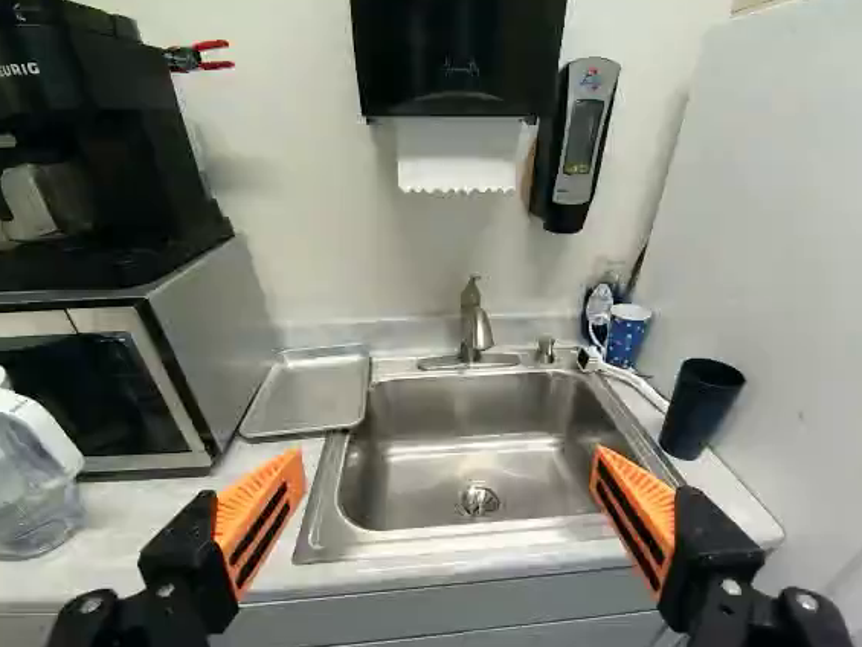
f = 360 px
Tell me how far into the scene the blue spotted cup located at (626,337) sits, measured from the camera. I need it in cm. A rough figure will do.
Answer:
Roughly 84 cm from the viewpoint.
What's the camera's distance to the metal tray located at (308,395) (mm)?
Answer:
I'd say 810 mm.
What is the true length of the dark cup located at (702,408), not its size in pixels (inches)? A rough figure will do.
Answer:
It's 7 in long.
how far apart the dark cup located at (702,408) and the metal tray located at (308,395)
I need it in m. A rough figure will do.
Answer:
About 0.76 m apart.
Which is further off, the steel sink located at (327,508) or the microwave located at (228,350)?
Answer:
The microwave is further.
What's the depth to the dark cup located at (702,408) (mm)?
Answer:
Looks like 592 mm.
